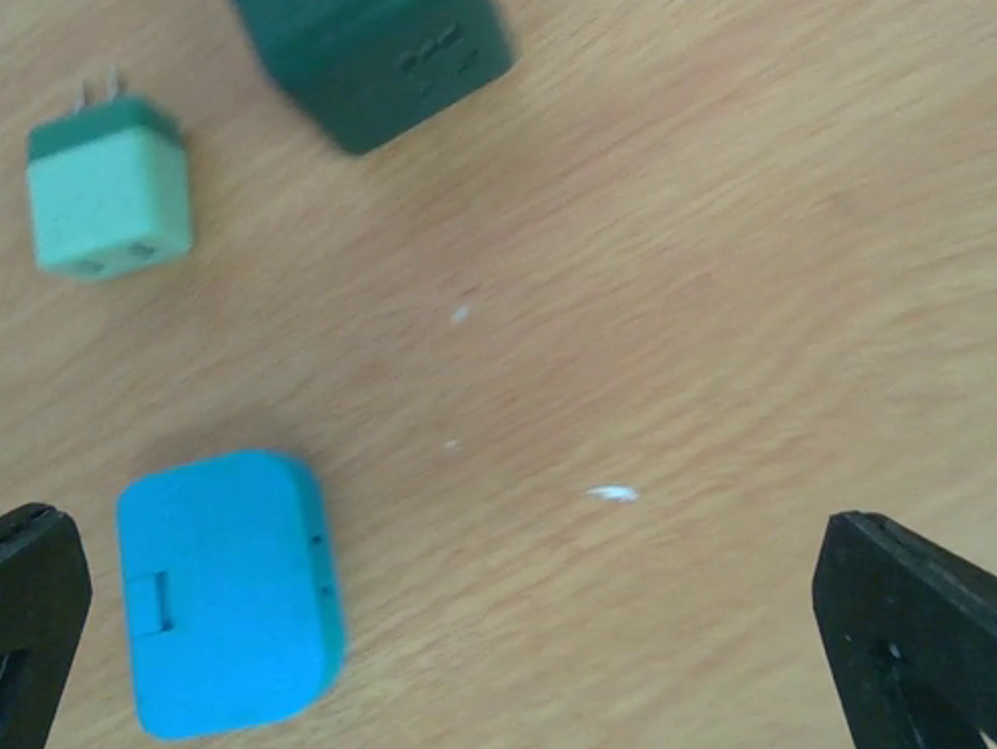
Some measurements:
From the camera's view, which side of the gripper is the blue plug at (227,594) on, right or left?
left
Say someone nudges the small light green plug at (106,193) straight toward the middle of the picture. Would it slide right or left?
right
